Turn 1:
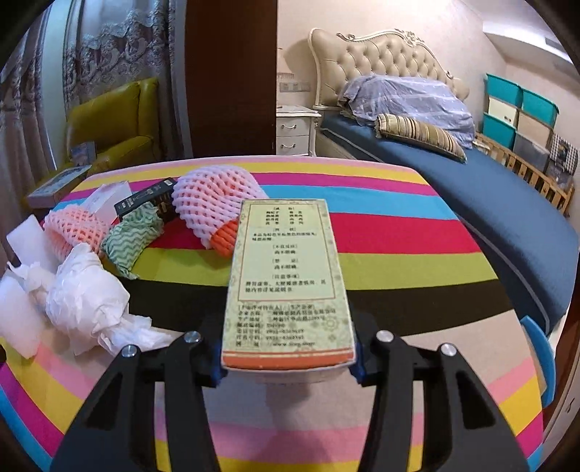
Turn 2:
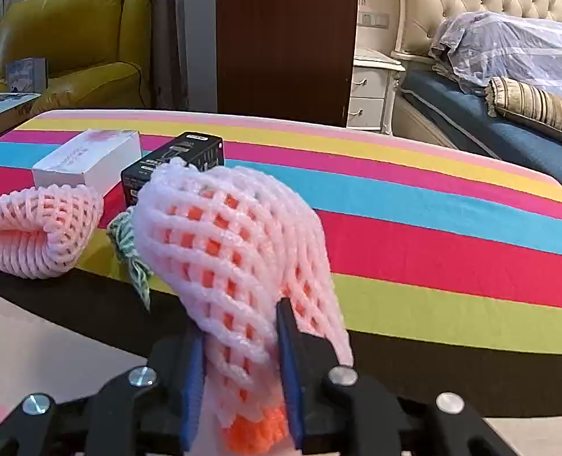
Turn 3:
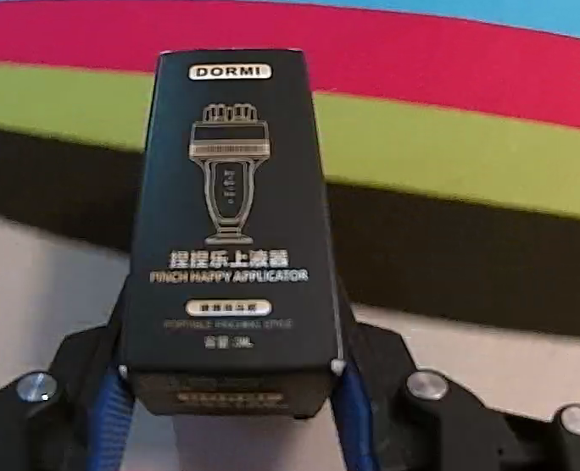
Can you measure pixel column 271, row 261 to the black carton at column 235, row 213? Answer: 12 millimeters.
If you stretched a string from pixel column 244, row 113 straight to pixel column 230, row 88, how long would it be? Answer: 9 millimeters.
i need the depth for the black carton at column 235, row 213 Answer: 101 millimeters.
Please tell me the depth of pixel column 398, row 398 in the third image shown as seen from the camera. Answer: 80 millimeters.
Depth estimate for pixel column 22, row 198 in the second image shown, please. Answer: 179 millimeters.
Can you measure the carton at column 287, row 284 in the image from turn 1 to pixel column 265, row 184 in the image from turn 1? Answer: 239 millimeters.
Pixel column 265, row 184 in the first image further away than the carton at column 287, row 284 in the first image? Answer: Yes.
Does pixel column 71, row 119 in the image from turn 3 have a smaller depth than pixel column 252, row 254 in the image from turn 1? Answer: No.
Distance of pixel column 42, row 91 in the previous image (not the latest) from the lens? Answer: 1120 millimeters.
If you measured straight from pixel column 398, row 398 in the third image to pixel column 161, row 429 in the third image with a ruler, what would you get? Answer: 73 millimeters.
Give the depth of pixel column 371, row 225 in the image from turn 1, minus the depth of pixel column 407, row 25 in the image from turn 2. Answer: -1308 millimeters.
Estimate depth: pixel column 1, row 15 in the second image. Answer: 1187 millimeters.
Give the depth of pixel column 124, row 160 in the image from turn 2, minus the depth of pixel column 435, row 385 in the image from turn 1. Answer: 249 millimeters.
